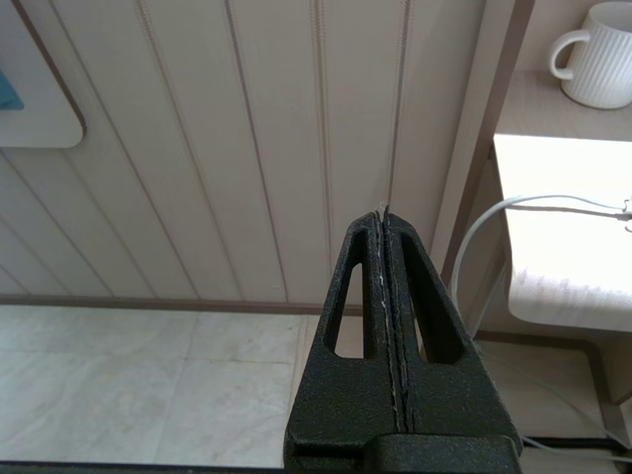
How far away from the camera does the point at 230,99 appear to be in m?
0.638

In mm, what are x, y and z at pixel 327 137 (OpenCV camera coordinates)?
(19, -158, 674)

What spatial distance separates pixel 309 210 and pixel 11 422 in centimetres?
83.5

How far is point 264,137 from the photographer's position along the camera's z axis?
685 millimetres

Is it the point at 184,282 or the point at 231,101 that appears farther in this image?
the point at 184,282

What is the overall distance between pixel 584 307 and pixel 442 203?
0.414 m

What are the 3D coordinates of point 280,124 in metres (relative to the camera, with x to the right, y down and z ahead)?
(-0.054, -0.175, 0.664)

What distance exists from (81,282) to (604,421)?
1226 millimetres

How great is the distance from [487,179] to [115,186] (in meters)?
0.645

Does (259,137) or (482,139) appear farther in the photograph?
(259,137)

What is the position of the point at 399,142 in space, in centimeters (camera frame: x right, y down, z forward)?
(13.4, -15.0, 66.6)

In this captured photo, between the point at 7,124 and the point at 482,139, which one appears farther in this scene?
the point at 7,124

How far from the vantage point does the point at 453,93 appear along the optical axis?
0.592 meters

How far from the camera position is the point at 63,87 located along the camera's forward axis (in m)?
0.639

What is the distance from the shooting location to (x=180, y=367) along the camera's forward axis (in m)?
0.996

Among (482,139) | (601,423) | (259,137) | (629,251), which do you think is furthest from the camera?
(601,423)

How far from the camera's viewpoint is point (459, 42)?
0.540 meters

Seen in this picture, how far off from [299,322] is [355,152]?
516 millimetres

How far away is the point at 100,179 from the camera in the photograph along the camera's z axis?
0.780 m

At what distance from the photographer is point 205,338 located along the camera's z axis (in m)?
1.035

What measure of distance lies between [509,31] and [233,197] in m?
0.546

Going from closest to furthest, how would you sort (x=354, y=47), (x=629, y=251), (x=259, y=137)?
1. (x=629, y=251)
2. (x=354, y=47)
3. (x=259, y=137)

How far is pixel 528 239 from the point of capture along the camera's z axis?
1.185 feet
